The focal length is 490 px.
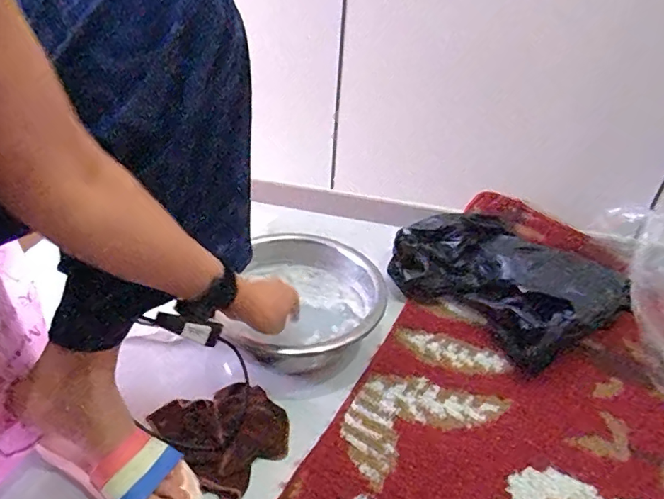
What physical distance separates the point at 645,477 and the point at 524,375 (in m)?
0.186

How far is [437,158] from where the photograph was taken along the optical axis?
4.425 feet

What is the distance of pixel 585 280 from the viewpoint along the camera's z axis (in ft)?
2.626

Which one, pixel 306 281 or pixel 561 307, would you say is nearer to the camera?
pixel 561 307

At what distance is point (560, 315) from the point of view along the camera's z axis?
2.406ft

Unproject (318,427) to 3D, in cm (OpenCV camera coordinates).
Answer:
(-1.9, 24.1, 65.4)

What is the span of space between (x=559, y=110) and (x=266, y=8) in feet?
1.950

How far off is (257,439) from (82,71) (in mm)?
476

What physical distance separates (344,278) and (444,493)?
0.372 metres

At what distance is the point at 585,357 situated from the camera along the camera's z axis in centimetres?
80.0

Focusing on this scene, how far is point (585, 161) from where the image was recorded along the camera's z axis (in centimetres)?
103.7

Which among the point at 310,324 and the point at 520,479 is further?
the point at 310,324

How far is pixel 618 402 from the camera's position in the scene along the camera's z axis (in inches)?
28.61

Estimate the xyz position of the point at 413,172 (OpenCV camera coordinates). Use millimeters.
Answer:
(228, -215, 1431)

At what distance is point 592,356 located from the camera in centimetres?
80.0

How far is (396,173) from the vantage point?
1458mm

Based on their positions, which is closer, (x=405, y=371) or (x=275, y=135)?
(x=405, y=371)

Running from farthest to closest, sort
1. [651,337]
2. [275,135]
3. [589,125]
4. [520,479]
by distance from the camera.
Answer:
[275,135] > [589,125] > [651,337] > [520,479]

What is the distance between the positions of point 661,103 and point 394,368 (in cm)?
57.7

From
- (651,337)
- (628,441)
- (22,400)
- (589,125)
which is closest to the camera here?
(22,400)

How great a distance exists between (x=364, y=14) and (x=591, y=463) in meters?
1.021

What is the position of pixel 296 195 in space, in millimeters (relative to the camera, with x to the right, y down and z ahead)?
(-82, -123, 1131)

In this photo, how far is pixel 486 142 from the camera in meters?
1.214
